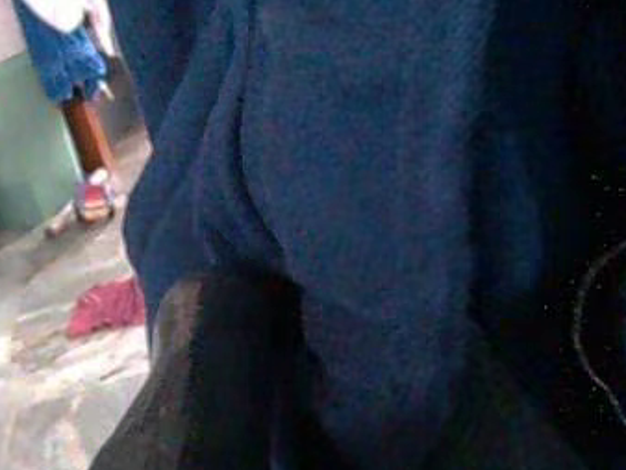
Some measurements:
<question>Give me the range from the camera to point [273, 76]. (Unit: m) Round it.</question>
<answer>The depth is 0.08 m.</answer>
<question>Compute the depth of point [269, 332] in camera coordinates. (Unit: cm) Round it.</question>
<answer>7 cm or so.</answer>
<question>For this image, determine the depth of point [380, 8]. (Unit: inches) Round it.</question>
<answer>It's about 3 in away.</answer>
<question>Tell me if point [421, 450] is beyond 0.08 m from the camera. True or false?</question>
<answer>false</answer>
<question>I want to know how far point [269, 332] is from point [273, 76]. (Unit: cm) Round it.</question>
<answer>Around 3 cm, point to point.</answer>
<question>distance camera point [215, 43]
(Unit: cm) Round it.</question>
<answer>10 cm, roughly.</answer>
